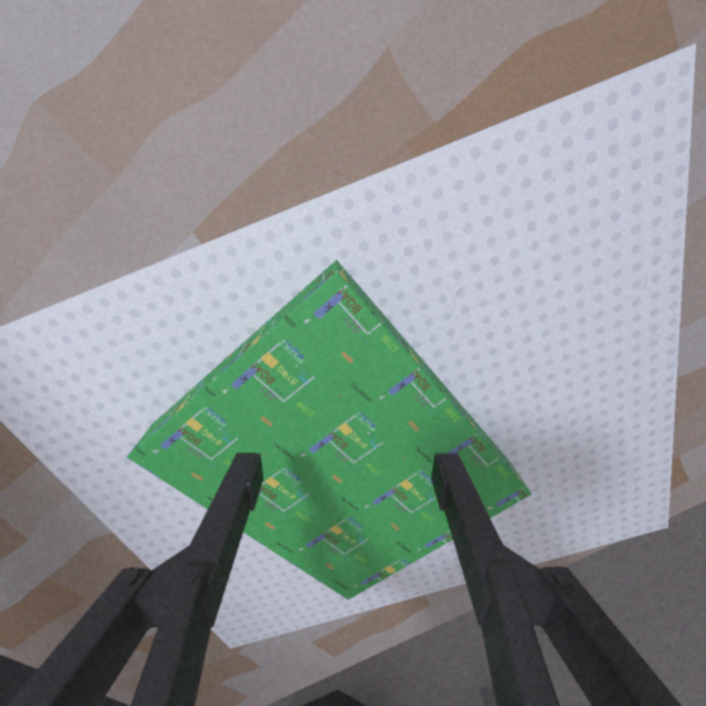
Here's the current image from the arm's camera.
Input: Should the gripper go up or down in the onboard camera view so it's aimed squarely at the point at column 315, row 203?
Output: Up
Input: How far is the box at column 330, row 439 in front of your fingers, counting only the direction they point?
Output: 33 mm
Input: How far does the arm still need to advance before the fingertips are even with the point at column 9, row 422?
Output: 53 mm
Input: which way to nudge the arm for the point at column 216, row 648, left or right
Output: Left
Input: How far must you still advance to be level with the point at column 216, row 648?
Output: 60 mm
